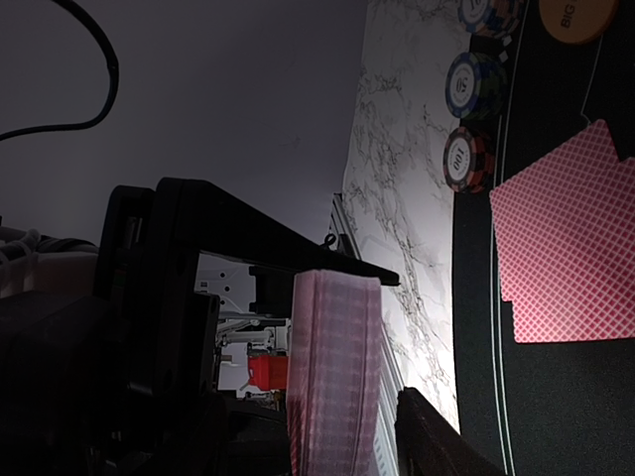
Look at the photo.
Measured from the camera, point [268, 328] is 131cm away.
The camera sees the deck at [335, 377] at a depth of 7cm.
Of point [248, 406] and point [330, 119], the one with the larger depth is point [330, 119].
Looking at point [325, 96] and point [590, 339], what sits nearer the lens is point [590, 339].
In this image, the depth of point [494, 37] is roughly 15cm.
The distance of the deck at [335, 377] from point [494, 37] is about 19cm.
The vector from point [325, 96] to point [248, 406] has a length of 51cm.
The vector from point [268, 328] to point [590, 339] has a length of 128cm.
